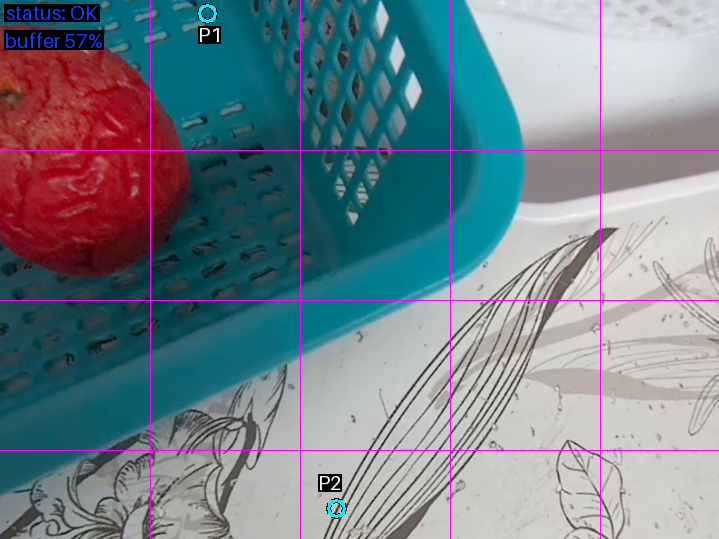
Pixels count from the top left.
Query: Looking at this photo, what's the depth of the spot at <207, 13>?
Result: about 0.277 m
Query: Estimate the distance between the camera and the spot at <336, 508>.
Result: about 0.224 m
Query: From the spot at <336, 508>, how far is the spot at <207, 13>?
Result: about 0.192 m
